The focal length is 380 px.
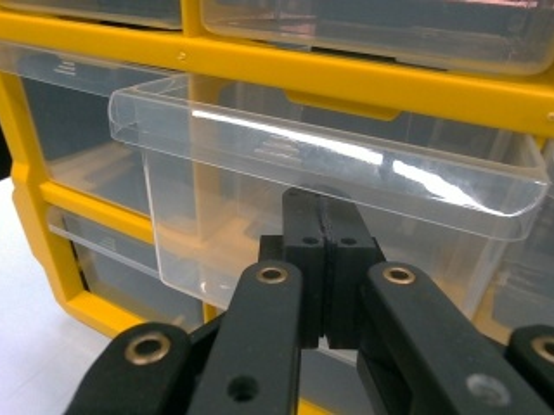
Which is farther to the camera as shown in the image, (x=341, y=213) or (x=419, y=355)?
(x=341, y=213)

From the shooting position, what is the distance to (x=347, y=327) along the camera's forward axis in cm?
8.7

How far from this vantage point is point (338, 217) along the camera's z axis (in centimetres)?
9.6

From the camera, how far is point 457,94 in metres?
0.106

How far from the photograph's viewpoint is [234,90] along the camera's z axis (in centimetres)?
14.8

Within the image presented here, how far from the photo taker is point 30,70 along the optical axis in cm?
18.0

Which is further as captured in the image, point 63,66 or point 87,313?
point 87,313

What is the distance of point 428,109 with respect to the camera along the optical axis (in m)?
0.111

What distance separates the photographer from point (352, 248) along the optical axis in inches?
3.24

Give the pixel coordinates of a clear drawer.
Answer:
[250,175]

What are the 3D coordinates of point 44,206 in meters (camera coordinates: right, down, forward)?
(-0.147, -0.001, 0.240)

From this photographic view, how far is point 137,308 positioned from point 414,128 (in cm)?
22.2

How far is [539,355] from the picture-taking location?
2.20 inches

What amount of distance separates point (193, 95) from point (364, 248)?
10.0 centimetres

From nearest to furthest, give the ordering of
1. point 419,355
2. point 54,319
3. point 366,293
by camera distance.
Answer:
point 419,355 < point 366,293 < point 54,319

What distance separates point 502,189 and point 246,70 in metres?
0.092

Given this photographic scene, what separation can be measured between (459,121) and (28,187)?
23.9cm

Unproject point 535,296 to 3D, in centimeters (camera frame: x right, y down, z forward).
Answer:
(8.9, 3.1, 12.7)
